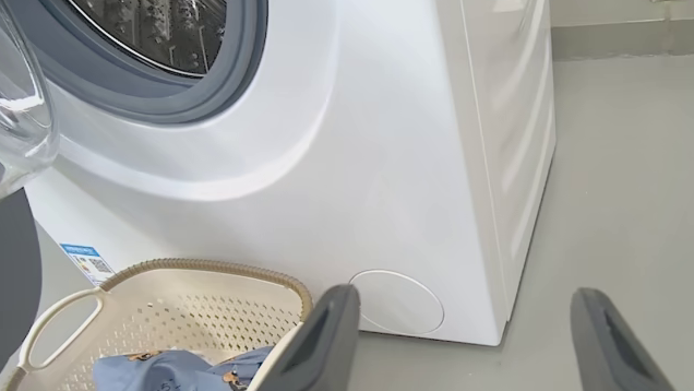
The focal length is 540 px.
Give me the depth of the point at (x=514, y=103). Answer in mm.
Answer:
510 millimeters
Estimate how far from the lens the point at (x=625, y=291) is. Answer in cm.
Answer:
54 centimeters
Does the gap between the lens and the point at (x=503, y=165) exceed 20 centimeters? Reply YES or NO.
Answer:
YES
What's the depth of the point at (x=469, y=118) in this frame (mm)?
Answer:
397 millimeters
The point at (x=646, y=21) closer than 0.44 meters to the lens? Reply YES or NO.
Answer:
NO
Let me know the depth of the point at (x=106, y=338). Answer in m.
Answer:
0.62 meters
